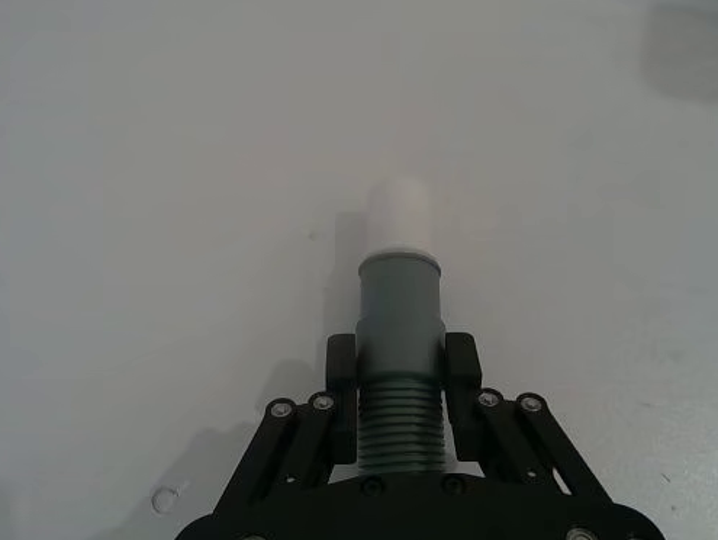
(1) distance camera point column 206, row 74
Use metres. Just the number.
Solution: 0.235
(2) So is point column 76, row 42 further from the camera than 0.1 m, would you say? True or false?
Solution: true
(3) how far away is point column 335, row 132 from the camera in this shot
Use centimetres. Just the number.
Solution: 22.4
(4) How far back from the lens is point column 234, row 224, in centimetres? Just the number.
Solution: 20.6
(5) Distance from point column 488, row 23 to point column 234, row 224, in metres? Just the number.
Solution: 0.143
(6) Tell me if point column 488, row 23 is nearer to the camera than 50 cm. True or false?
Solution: true
